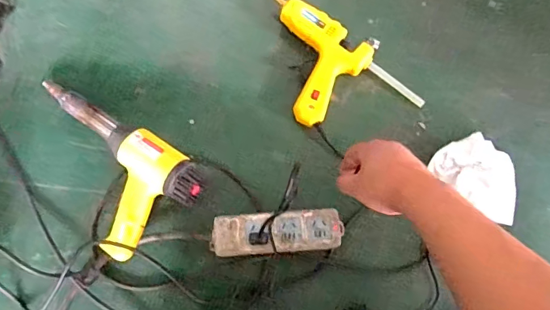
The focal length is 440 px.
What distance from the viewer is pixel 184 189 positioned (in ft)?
1.975

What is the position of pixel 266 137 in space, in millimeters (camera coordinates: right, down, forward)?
(-14, -28, 690)

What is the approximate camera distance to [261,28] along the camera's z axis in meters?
0.725

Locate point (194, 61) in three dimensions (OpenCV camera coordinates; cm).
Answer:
(-12.9, -15.1, 70.9)

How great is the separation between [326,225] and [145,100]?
0.344 metres

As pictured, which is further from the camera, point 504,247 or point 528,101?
point 528,101

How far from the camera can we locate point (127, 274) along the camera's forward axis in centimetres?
65.1

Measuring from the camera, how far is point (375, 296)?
62.1cm

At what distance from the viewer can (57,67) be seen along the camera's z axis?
72.0cm

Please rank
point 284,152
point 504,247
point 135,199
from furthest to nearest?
1. point 284,152
2. point 135,199
3. point 504,247

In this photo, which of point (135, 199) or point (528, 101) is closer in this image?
point (135, 199)

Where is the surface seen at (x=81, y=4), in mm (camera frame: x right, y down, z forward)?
(-321, -250, 731)

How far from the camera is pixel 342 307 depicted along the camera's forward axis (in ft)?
2.040

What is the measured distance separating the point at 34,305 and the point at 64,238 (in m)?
0.098

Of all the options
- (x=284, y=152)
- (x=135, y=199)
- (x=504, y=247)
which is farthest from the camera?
(x=284, y=152)

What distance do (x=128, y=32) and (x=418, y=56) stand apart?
480 millimetres

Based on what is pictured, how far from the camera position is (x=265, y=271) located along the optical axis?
62.7cm

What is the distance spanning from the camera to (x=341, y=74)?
27.08 inches

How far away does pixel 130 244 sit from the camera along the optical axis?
599mm

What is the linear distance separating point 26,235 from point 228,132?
1.069 feet

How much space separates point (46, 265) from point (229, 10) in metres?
0.484

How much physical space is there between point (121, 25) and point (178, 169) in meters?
0.291
